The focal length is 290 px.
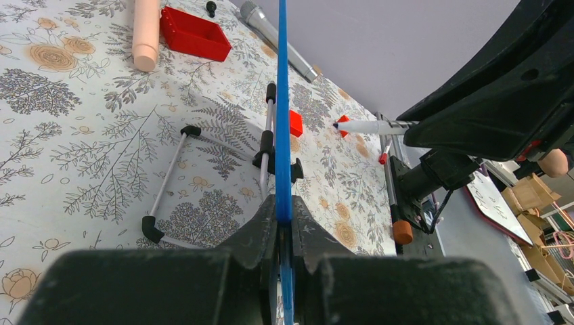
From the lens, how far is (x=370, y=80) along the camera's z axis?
31.79 inches

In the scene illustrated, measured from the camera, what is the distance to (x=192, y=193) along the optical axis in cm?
30.7

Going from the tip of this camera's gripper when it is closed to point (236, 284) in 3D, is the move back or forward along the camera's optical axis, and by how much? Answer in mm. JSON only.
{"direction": "back", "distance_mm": 107}

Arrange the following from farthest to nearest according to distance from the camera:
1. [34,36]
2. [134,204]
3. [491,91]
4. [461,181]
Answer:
[461,181] > [34,36] > [134,204] > [491,91]

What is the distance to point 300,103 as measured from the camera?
59.1cm

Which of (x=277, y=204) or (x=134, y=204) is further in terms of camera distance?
(x=134, y=204)

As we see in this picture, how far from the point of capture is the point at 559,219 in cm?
184.5

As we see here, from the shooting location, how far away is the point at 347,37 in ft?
2.442

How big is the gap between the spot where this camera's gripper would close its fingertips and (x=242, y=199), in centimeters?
20.3

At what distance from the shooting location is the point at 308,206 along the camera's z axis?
16.13 inches

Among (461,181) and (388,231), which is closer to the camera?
(388,231)

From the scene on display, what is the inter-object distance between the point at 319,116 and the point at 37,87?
452 millimetres

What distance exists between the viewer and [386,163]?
65.3 cm

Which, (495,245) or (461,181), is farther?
(495,245)

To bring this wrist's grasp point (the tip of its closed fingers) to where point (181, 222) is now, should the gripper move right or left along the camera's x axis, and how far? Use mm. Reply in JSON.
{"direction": "left", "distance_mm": 101}

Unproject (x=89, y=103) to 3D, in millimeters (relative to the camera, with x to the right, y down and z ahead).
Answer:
(-206, -64, 298)

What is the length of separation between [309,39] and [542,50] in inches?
25.56

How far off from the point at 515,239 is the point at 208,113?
996 mm

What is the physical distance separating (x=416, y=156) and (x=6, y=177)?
816mm

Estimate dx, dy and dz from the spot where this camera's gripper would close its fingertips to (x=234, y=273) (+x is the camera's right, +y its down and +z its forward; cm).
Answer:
(-0.5, -0.4, -10.9)

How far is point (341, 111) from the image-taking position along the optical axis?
2.284 feet

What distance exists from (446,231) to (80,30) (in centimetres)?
73.0

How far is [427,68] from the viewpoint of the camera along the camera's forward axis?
766 mm

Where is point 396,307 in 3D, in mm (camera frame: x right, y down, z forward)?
(11, 15, 30)

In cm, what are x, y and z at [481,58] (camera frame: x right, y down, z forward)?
(13.5, -7.5, 20.0)

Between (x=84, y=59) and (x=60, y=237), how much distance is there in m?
0.218

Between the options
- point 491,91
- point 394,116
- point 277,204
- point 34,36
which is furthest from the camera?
point 394,116
